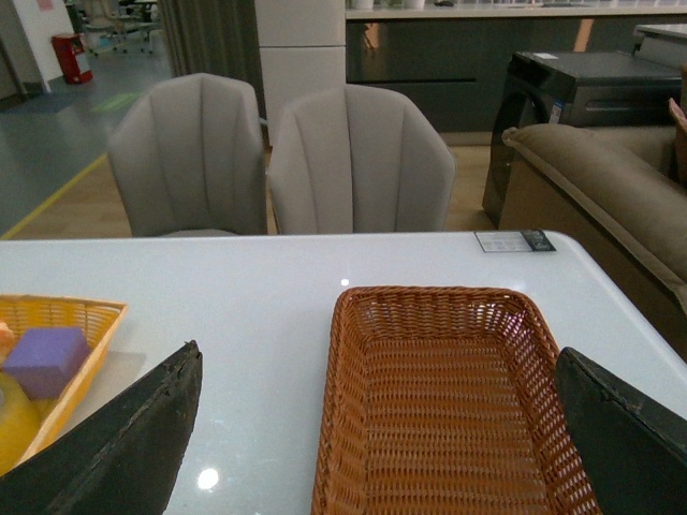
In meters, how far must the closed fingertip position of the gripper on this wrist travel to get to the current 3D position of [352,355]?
0.436

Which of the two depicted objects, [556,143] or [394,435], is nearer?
[394,435]

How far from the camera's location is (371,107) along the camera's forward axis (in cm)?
105.2

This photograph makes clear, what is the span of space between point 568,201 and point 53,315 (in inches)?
53.06

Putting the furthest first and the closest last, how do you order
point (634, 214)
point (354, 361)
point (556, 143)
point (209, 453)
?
point (556, 143), point (634, 214), point (354, 361), point (209, 453)

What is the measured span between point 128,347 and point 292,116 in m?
0.669

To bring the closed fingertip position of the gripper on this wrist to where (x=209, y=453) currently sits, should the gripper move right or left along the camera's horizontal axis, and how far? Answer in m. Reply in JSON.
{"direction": "left", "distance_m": 0.145}

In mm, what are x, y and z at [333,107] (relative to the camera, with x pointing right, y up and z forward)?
(-26, 379, 1044)

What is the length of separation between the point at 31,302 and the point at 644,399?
66.8 cm

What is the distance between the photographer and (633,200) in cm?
108.2

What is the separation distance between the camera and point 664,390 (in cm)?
51.9

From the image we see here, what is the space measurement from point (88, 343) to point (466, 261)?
60.4 cm

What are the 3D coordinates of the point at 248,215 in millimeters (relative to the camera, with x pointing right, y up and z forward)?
(-280, 140, 1258)

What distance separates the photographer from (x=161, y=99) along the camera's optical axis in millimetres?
1201

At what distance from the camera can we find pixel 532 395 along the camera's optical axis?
0.489 m

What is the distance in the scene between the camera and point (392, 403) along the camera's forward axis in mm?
496

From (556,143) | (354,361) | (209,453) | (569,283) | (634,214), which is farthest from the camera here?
(556,143)

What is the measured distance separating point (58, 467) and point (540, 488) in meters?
0.461

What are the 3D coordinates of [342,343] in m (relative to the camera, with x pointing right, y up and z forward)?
(-0.001, -0.095, 0.501)

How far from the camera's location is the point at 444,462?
1.424 ft

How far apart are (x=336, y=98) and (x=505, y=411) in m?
0.827

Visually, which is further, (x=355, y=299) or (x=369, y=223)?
(x=369, y=223)

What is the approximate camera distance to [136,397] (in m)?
0.078

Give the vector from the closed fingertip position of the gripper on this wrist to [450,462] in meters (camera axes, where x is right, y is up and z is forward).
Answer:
(0.101, -0.182, 0.334)

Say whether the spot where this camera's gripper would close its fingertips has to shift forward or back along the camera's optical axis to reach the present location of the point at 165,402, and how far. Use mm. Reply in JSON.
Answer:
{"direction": "back", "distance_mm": 20}

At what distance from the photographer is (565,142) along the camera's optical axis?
137.0cm

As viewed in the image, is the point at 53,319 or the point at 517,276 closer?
the point at 53,319
